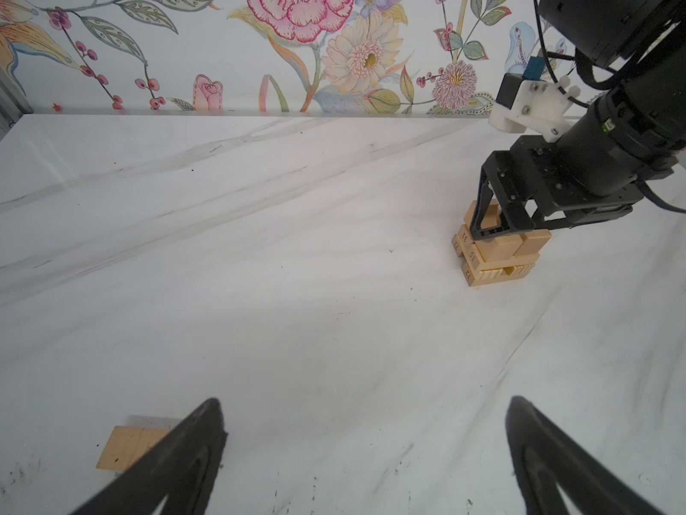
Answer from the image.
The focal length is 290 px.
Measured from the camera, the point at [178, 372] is 26.9 cm away.
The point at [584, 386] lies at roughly 27.2 cm from the camera.
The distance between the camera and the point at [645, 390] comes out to 27.1 cm.
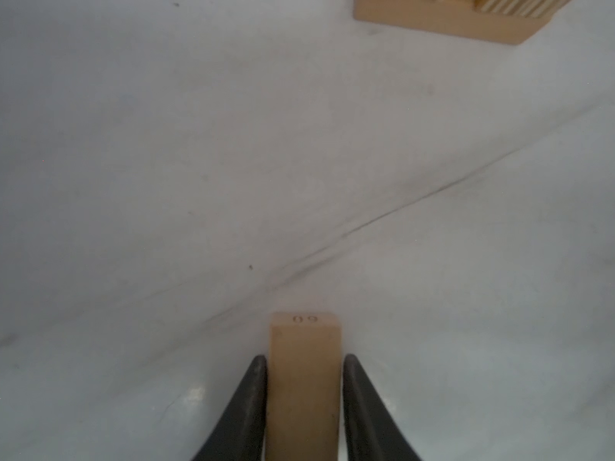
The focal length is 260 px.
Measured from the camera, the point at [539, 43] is 11.3 cm away.
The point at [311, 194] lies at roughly 10.2 cm from the camera.
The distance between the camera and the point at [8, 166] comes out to 9.1 cm.
